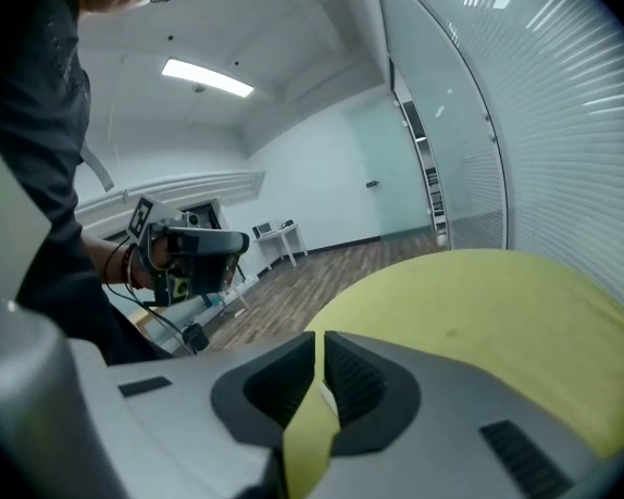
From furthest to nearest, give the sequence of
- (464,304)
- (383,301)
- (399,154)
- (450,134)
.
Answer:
(399,154) > (450,134) > (383,301) > (464,304)

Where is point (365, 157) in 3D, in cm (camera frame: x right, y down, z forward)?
(83.6, -144.9, 228.7)

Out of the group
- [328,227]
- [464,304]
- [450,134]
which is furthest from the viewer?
[328,227]

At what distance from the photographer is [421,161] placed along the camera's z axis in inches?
76.12

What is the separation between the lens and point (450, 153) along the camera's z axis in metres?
0.86

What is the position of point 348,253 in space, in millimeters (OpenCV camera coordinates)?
(613, 73, 2705)

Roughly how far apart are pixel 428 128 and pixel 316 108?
203.3 cm

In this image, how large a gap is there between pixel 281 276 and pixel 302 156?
2199mm

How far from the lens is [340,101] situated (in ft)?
6.83

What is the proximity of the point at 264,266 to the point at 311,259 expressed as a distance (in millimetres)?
1013

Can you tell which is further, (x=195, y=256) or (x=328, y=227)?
(x=328, y=227)

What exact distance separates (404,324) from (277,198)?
3316mm

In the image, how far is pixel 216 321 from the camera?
2.03m

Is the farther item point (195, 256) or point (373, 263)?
point (373, 263)

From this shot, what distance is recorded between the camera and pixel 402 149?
200.4cm

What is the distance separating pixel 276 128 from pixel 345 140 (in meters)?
1.40

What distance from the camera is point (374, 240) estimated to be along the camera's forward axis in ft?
8.96

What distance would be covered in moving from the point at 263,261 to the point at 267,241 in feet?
1.55

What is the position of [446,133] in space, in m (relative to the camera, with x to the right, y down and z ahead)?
(0.931, -0.815, 0.794)

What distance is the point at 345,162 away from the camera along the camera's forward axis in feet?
8.05

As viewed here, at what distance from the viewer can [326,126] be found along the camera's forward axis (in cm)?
233.7

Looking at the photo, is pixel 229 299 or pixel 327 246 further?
pixel 327 246

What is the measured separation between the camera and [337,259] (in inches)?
104.62
